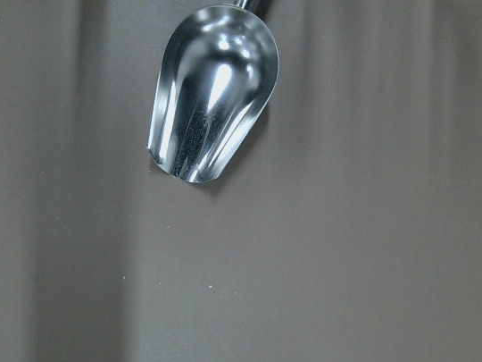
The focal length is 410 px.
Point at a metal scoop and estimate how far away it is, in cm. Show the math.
Pixel: (219, 71)
Endpoints: (159, 76), (267, 101)
Size in pixels = √((267 - 159)² + (101 - 76)²) = 111 px
Physical size ≈ 9.3 cm
Distance from the camera = focal length × physical size / size in pixels = 410 × 9.3 / 111 = 34.4 cm
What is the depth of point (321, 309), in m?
0.38
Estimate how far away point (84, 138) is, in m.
0.38
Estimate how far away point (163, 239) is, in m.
0.38
